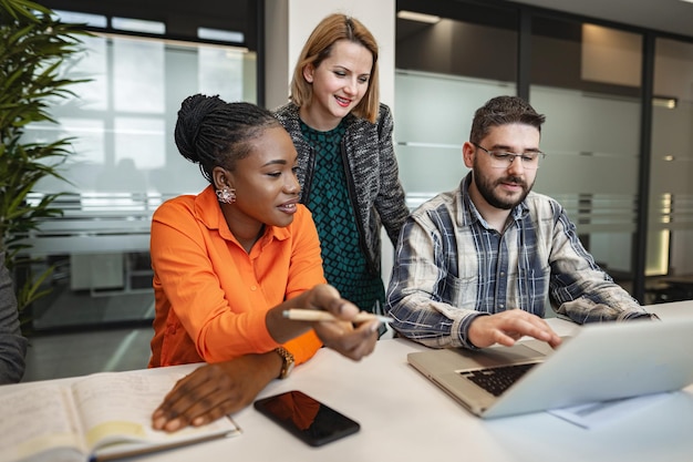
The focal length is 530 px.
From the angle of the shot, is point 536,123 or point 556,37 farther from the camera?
point 556,37

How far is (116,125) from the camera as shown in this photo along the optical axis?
3.02 meters

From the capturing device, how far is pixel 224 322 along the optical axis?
1.04 meters

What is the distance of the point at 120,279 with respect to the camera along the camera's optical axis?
10.2 ft

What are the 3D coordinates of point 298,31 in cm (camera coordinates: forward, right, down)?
(287, -26, -107)

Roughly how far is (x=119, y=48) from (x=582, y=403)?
298 cm

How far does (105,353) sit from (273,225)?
93.8 inches

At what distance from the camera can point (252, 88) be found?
130 inches

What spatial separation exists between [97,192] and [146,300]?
0.70m

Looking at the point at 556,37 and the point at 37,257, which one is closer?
the point at 37,257

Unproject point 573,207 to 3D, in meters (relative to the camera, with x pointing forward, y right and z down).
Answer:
(4.35, 1.85, -0.19)

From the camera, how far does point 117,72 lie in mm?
3006

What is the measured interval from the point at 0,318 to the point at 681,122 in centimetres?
529

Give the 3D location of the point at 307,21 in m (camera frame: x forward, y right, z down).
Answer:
(2.87, -0.21, -1.12)

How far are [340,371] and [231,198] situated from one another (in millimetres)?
484

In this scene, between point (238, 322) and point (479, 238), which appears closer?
point (238, 322)

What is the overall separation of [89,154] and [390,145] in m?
1.86

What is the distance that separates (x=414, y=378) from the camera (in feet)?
3.62

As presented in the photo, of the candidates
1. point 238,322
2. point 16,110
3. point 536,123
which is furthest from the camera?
point 16,110

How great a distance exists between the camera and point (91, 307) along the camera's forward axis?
309 cm

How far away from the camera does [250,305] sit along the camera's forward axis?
4.06ft

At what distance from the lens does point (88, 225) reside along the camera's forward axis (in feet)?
9.78

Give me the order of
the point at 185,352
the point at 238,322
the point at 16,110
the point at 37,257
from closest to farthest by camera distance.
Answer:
1. the point at 238,322
2. the point at 185,352
3. the point at 16,110
4. the point at 37,257
